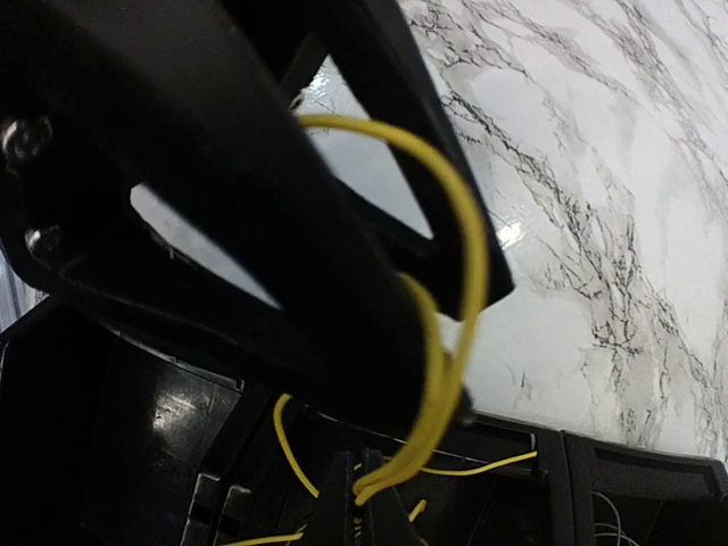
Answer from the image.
point x=163, y=381 range from camera: 18.7 cm
point x=457, y=216 depth (from camera): 6.5 cm
distance from camera to point x=526, y=421: 17.5 cm
point x=575, y=292/point x=166, y=315 farther from lens: point x=575, y=292
depth to point x=307, y=458: 17.6 cm
point x=127, y=216 / point x=166, y=315 distance: 2.4 cm
range to point x=127, y=216: 6.2 cm
